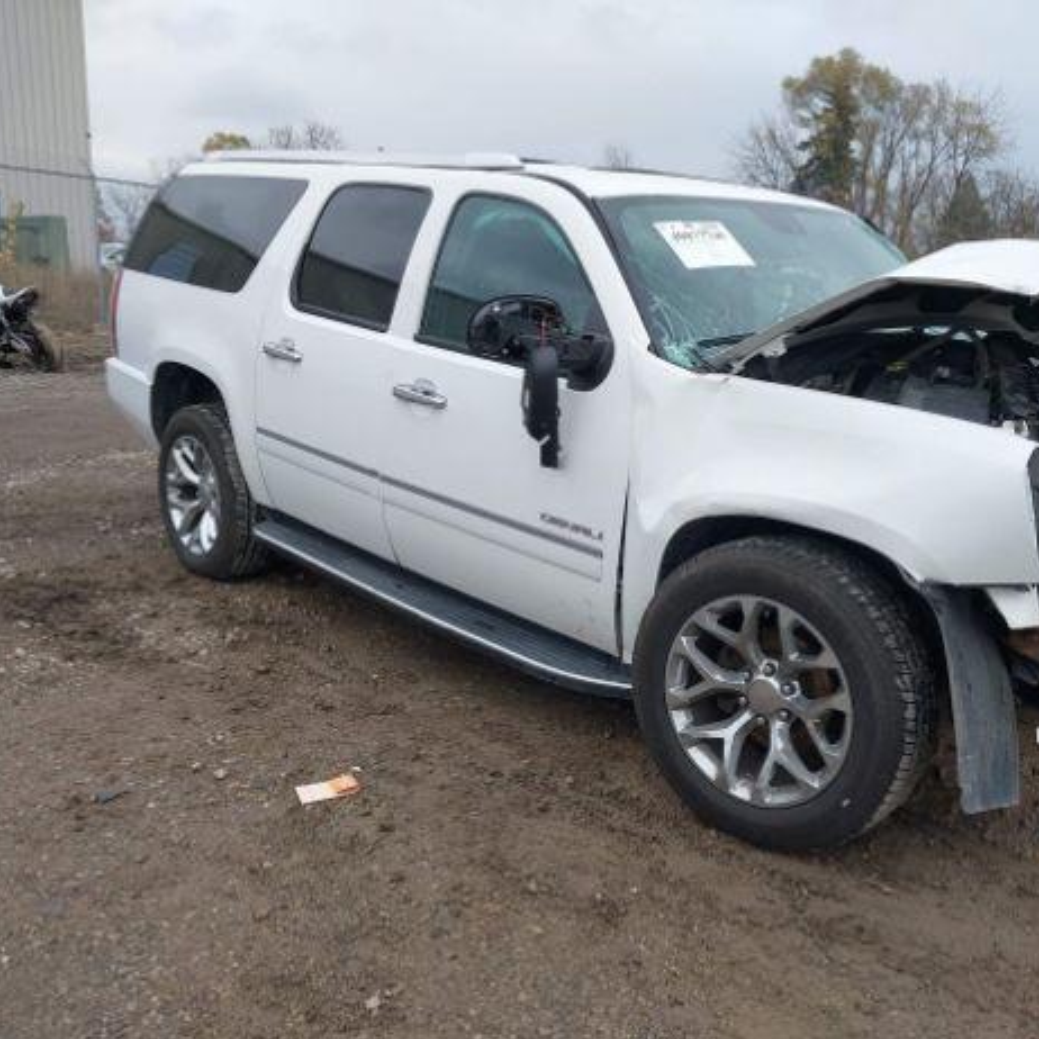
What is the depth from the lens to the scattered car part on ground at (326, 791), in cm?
359.4
